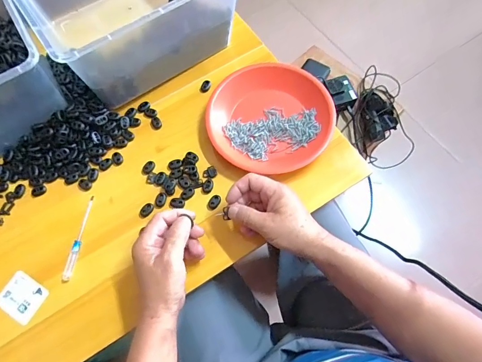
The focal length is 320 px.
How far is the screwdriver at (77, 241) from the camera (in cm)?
45.4
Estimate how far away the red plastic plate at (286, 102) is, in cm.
50.0
